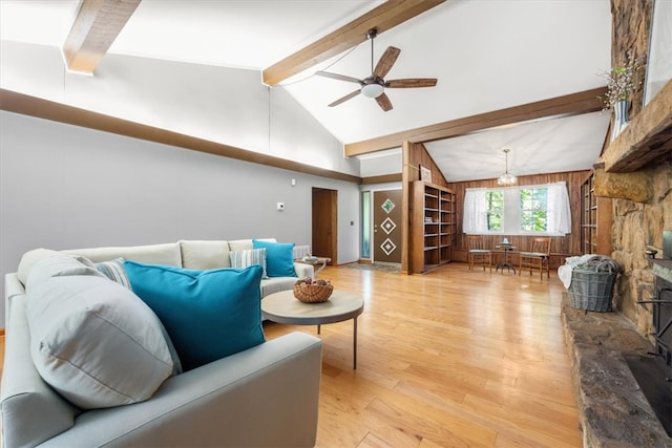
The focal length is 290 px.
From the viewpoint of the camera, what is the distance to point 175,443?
706 millimetres

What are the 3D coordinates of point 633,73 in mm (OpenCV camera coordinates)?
(2005, -1012, 1947)

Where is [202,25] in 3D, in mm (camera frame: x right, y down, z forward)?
(-1456, -2158, 3143)

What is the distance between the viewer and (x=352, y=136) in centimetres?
646

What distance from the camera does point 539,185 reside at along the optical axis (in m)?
6.58

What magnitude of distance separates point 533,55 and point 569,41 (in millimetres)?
362

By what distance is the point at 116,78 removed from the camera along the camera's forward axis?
131 inches

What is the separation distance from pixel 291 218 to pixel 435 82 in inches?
131

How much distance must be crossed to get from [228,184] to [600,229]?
4.83 meters

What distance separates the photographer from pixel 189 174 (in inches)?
158

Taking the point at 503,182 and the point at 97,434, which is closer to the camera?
the point at 97,434

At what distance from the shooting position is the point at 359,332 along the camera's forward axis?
2.73 meters

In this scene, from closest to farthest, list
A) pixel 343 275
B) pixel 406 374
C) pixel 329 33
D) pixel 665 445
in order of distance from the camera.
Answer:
pixel 665 445, pixel 406 374, pixel 329 33, pixel 343 275

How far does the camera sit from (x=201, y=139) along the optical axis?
4.01 meters

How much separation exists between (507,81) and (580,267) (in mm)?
2980

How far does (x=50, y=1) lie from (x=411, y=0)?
313cm

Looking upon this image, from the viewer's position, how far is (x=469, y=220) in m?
7.39

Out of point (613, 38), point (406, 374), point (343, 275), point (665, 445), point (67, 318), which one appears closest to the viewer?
point (67, 318)

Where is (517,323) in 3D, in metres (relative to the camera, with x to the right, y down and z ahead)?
(1.86, 1.03, 2.97)

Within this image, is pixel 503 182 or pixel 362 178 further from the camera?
pixel 362 178

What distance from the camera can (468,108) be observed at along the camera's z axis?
15.8ft

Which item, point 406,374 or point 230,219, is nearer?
point 406,374

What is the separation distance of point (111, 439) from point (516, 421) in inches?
70.9
